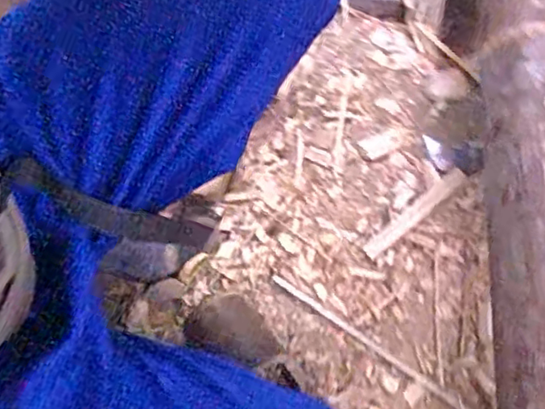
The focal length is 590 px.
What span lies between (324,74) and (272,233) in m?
0.267

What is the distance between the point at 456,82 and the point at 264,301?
0.413 metres

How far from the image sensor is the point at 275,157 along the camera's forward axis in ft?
2.730

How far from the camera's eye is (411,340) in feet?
2.206

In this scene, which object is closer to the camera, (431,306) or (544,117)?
(544,117)

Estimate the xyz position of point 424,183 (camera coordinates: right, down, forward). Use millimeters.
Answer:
(201, -27, 762)

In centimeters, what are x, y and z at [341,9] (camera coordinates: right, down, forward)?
(11.0, -31.0, 92.0)

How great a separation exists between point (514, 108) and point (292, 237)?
41.5 cm

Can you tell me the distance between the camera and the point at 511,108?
37.8 cm

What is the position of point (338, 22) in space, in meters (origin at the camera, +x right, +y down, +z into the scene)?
(0.104, -0.285, 0.912)

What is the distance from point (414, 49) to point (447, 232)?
0.305 meters

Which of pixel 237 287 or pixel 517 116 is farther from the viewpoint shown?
pixel 237 287

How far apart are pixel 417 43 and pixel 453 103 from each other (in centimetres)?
12.1

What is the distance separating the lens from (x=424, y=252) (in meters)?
0.714

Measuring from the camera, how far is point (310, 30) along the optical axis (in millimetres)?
432

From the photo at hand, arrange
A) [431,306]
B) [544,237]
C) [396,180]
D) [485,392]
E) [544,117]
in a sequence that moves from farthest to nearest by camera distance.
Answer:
[396,180], [431,306], [485,392], [544,117], [544,237]

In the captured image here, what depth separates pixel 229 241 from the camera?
2.529 ft

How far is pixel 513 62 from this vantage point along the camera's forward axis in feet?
1.290

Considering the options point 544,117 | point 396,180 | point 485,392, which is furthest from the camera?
point 396,180

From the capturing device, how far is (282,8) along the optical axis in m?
0.426

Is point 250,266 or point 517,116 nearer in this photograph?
point 517,116

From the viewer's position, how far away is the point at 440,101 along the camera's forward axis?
817 millimetres

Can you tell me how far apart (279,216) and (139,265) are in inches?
7.27
